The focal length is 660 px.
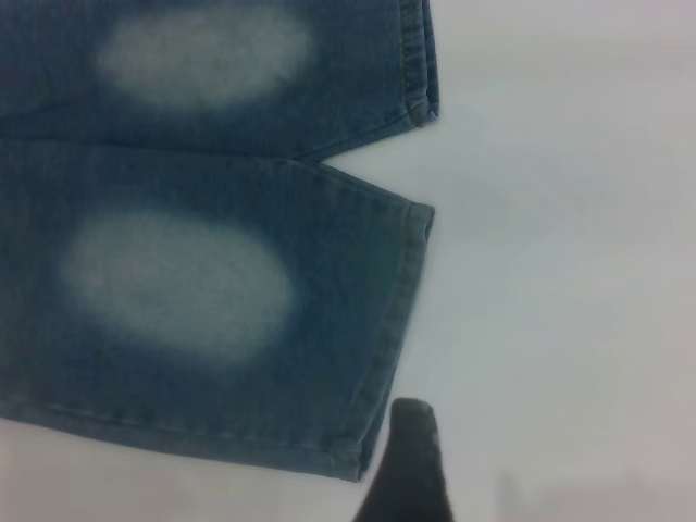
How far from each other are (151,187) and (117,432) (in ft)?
0.575

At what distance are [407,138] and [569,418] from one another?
0.222 meters

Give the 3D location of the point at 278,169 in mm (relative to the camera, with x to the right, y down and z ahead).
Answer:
(-46, -71, 480)

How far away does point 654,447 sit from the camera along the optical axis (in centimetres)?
38.6

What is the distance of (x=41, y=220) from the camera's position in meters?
0.495

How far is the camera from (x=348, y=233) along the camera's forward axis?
18.19 inches

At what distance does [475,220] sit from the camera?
0.453 metres

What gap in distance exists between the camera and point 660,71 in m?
0.466

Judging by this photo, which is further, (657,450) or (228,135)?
(228,135)

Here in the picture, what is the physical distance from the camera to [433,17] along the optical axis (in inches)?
20.17

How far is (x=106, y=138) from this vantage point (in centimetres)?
51.8

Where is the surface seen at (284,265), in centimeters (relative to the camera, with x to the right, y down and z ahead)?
(-4.1, -0.1, 46.3)

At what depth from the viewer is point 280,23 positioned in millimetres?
532

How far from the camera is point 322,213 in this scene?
1.538 feet

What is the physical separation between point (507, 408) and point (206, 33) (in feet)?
1.221

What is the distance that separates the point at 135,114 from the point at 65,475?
271 mm

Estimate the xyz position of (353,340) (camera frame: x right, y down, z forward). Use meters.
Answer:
(0.008, 0.049, 0.437)

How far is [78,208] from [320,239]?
183 mm

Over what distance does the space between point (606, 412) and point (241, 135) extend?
31.8 cm
